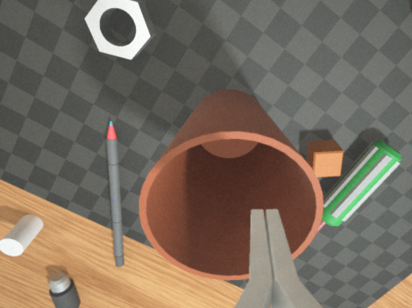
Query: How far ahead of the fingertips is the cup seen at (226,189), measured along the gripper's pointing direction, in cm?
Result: 7.8 centimeters
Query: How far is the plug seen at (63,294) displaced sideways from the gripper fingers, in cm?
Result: left by 16.5 centimeters
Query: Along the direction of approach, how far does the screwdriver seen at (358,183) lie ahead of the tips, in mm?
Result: 98 millimeters
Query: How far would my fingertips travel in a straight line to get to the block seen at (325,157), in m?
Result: 0.115 meters
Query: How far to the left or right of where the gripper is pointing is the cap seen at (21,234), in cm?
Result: left by 17.6 centimeters
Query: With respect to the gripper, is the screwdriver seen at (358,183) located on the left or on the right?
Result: right
